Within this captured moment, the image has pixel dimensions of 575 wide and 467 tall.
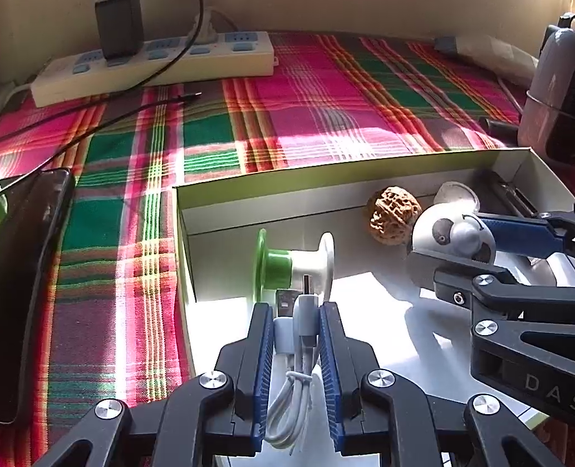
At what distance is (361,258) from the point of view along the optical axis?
0.561ft

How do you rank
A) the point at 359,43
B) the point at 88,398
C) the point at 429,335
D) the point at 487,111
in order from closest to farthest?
the point at 88,398, the point at 429,335, the point at 487,111, the point at 359,43

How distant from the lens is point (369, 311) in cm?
15.3

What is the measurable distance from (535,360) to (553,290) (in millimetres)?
36

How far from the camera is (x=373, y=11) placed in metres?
0.397

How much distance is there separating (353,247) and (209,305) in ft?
0.257

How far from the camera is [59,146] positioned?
223 mm

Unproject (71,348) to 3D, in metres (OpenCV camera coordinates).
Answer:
(-0.100, 0.054, 0.130)

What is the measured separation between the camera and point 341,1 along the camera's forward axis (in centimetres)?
38.3

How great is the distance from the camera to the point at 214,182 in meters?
0.152

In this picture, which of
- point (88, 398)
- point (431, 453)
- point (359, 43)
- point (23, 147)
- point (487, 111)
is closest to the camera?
point (431, 453)

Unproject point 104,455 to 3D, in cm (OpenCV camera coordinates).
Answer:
(-3.6, 4.3, 5.0)

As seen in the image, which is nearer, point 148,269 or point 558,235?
point 558,235

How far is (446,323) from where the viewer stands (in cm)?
15.0

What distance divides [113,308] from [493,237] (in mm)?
184

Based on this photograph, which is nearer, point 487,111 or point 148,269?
point 148,269

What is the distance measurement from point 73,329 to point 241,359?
104mm

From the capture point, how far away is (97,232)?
173 mm

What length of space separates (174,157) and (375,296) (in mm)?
154

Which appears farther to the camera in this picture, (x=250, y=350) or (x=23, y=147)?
(x=23, y=147)

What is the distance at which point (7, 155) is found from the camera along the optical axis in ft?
0.709

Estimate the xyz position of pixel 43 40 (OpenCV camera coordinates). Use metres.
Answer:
(-0.321, -0.248, 0.309)

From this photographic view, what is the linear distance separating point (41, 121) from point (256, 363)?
311 mm
